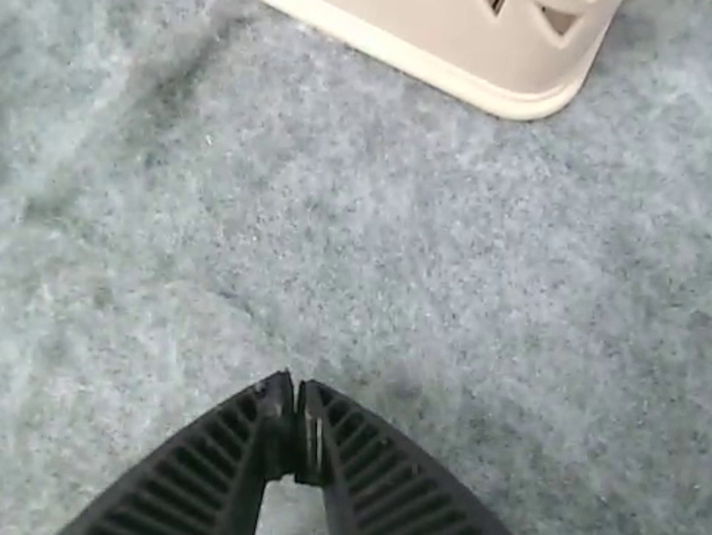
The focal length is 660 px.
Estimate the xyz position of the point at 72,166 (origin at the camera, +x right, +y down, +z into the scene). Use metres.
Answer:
(-0.069, -0.024, 0.161)

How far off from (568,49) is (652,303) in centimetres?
6.4

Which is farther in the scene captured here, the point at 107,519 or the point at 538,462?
the point at 538,462

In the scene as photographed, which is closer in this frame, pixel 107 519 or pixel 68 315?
pixel 107 519

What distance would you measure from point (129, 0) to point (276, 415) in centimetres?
12.3

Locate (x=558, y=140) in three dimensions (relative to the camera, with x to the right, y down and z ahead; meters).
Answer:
(0.053, -0.033, 0.176)

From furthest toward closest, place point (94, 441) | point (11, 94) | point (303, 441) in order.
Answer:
point (11, 94)
point (94, 441)
point (303, 441)

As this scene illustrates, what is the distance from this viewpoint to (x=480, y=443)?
15.0 cm

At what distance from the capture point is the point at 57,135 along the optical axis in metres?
0.163

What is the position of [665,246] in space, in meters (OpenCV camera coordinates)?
(0.078, -0.005, 0.169)

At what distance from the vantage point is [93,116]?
16.5cm

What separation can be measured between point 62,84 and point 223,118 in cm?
4.1

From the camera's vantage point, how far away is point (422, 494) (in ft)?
0.309

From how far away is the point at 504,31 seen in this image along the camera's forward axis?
0.508 ft

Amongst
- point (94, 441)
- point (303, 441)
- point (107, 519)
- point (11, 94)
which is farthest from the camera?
point (11, 94)

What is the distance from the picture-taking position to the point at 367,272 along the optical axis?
0.160 metres

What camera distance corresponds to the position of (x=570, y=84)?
175 millimetres

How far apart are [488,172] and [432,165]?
1.4cm

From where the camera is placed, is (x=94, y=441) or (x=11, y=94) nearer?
(x=94, y=441)

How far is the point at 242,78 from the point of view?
0.173m

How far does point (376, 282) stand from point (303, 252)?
19 millimetres

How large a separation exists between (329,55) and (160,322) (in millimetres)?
83

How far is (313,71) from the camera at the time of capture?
175 millimetres
